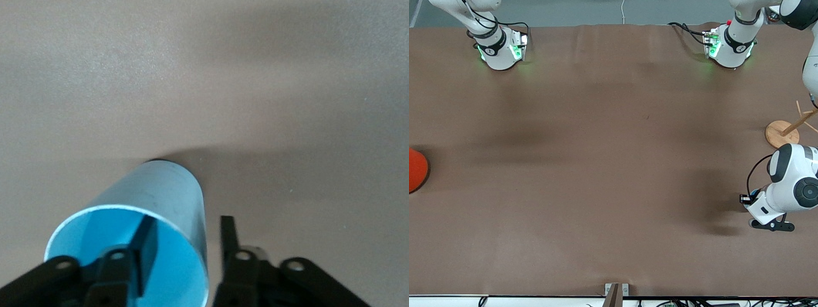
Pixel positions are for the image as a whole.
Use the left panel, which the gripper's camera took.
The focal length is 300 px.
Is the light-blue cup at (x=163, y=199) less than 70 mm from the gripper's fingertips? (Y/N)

Y

